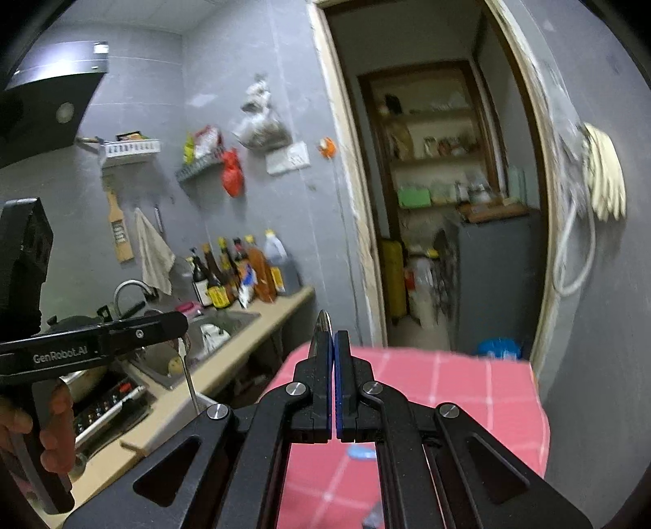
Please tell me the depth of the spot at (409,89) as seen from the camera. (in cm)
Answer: The camera is 157.9 cm from the spot at (409,89).
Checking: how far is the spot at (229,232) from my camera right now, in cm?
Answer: Maybe 107.1 cm.
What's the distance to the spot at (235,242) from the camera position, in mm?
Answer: Its depth is about 1010 mm.
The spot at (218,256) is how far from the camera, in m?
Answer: Around 1.077 m.
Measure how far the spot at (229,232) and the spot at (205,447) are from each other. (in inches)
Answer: I'd say 44.4 in.
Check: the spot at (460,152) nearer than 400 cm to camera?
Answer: yes
